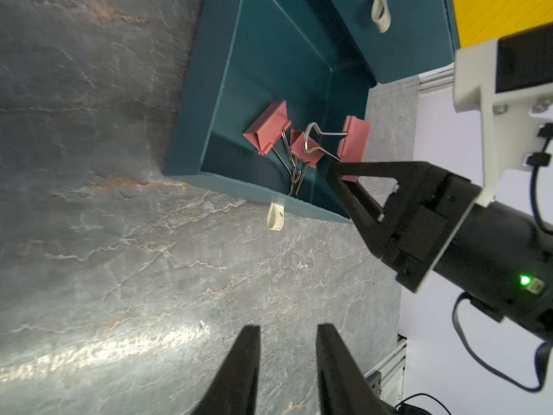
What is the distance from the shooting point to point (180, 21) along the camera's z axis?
0.181 meters

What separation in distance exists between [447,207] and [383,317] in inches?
19.18

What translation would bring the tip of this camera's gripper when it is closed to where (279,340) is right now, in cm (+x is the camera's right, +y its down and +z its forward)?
(0.1, 9.8, 18.1)

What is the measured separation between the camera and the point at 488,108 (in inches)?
4.90

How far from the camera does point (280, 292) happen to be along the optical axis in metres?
0.274

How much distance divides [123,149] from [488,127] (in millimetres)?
223

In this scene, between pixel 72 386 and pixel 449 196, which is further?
pixel 72 386

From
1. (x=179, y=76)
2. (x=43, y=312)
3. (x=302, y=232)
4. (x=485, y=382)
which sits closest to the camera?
(x=43, y=312)

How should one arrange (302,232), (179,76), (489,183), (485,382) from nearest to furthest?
(489,183) → (179,76) → (302,232) → (485,382)

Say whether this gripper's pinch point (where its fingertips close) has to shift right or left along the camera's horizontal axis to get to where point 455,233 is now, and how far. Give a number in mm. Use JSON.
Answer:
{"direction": "right", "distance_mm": 88}

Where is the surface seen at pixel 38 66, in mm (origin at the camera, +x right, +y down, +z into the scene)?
(-129, -72, 131)

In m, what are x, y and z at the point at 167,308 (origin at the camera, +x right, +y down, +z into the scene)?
(-0.084, 0.074, 0.186)

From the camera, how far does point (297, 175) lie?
277 millimetres

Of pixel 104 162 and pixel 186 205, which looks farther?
pixel 186 205

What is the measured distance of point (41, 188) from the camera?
13.4cm

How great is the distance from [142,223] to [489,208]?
214 millimetres

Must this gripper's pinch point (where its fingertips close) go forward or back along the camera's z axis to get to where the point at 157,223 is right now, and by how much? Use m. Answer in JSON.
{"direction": "forward", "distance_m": 0.082}

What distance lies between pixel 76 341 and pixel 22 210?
79 mm

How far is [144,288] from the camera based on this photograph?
17.3cm

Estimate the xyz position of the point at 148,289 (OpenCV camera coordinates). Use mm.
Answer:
(-93, 56, 175)

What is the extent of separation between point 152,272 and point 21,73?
12.9 centimetres

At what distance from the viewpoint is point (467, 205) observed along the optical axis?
113 millimetres

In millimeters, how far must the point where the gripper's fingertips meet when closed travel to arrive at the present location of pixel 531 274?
118

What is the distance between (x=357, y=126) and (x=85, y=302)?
22.6cm

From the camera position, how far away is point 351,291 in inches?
15.82

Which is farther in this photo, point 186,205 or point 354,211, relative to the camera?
point 186,205

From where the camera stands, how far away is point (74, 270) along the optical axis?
0.478 feet
